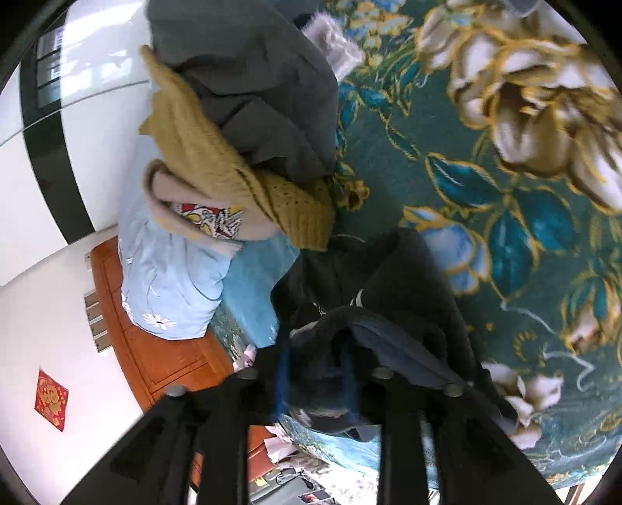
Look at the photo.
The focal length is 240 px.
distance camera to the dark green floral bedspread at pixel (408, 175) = 16.7 centimeters
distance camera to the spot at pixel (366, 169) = 19.5 centimeters
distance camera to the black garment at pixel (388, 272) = 18.5 centimeters
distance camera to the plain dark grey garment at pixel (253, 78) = 16.3 centimeters
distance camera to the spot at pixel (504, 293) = 13.5 centimeters
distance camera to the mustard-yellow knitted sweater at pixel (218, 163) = 19.7 centimeters
